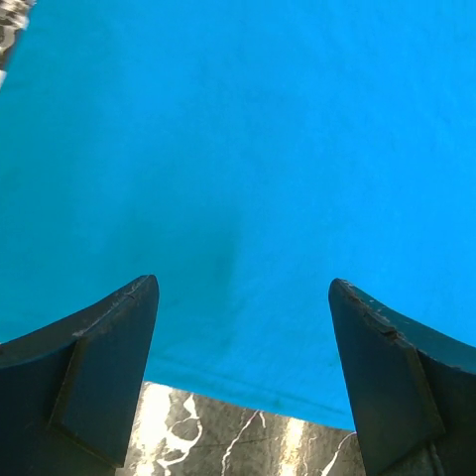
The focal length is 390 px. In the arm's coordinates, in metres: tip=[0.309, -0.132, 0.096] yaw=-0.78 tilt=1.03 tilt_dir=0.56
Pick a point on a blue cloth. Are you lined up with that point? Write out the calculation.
Blue cloth: at (252, 153)
Where the gripper would land if lowered vertically: (192, 289)
Offset right in the image ≈ 0.035 m
Offset up in the image ≈ 0.088 m
Image right, in the arm's axes = (cos(yaw), sin(yaw)) = (cos(-0.78), sin(-0.78)) = (0.711, -0.703)
Image up, in the arm's axes = (-sin(yaw), cos(yaw)) = (0.703, 0.711)
Move = offset right · image right + offset up · image up = 0.035 · (0.711, -0.703) + 0.088 · (0.703, 0.711) = (0.087, 0.038) m
New position = tip + move = (0.309, -0.132) + (0.087, 0.038) = (0.396, -0.094) m
Length of the move = √(0.087² + 0.038²) = 0.095 m
Lined up (within 0.02 m)? 0.095 ≥ 0.02, so no
